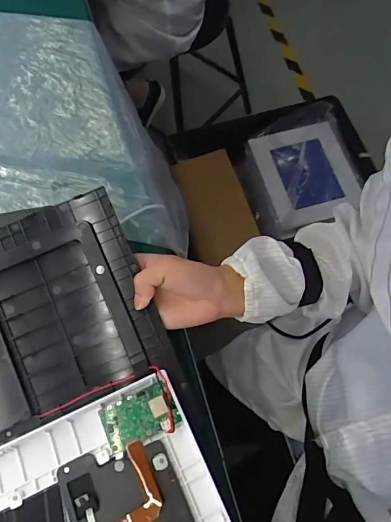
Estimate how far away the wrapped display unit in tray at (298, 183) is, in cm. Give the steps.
Endpoints: (291, 129), (325, 220)
True size ≈ 26.9 cm
Size in pixels = √((325 - 291)² + (220 - 129)²) = 97 px
Focal length ≈ 410 px
Depth = focal length · true size / size in pixels = 410 · 26.9 / 97 = 113.7 cm
